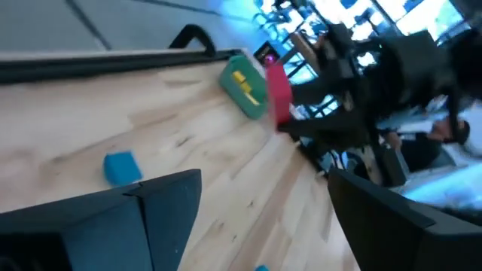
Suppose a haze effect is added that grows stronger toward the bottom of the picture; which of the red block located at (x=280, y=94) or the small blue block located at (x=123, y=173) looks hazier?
the small blue block
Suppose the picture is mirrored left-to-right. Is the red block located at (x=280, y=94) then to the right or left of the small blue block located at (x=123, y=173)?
left
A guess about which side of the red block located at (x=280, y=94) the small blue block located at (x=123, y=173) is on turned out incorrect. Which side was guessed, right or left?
right
